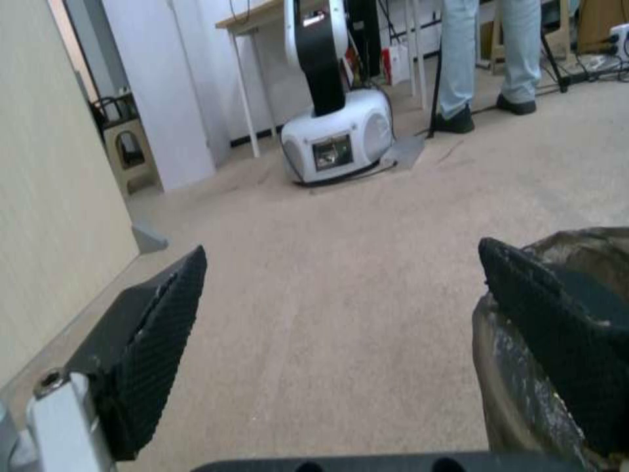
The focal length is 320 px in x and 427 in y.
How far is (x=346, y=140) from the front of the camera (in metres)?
1.465

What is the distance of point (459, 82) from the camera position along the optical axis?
5.150 ft

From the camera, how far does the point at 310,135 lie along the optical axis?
4.943ft

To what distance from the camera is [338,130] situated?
1.458 meters

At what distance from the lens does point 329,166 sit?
1501 mm

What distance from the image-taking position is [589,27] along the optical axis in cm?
199.7
